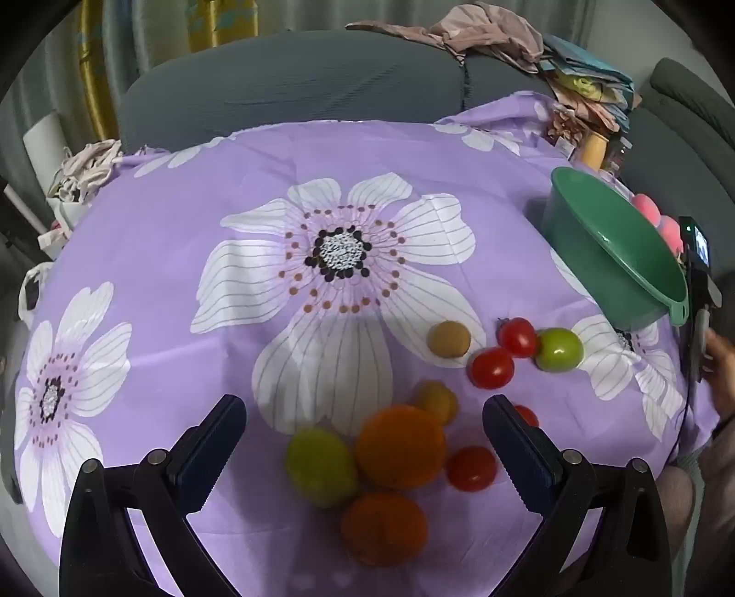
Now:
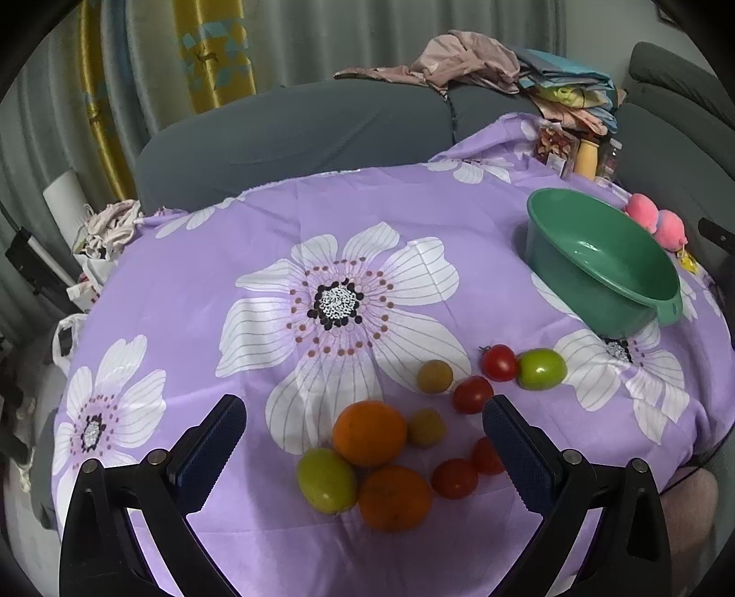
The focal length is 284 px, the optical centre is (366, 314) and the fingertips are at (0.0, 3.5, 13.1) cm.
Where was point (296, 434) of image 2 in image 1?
[288, 406]
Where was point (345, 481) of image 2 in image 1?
[342, 467]
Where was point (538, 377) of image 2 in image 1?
[556, 358]
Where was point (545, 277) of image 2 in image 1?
[563, 254]
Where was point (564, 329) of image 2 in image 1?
[582, 312]
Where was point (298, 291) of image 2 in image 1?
[296, 235]
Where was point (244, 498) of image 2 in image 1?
[229, 489]
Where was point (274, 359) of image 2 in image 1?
[264, 313]
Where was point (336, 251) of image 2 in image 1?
[340, 196]
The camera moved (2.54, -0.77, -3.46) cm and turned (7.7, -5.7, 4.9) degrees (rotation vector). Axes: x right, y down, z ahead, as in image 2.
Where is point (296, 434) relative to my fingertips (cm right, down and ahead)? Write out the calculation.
Match in image 1: (288, 406)
Lens distortion: too large to triangulate
Estimated depth ≈ 18.2 cm
Right of the camera ≈ -4.9 cm
Down from the camera ≈ 8.4 cm
Offset = (right, down, depth) - fingertips = (-4.9, 8.4, 18.2) - (0.0, 3.5, 13.1) = (-4.9, 4.9, 5.1) cm
Is that point where the fingertips would close? no
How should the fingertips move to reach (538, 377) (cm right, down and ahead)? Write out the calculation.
Match in image 1: (556, 358)
Lens distortion: too large to triangulate
Estimated depth ≈ 18.1 cm
Right of the camera ≈ 12.9 cm
Down from the camera ≈ 4.7 cm
Offset = (right, down, depth) - fingertips = (12.9, 4.7, 18.1) - (0.0, 3.5, 13.1) = (12.9, 1.2, 5.0) cm
Is that point where the fingertips would close? no
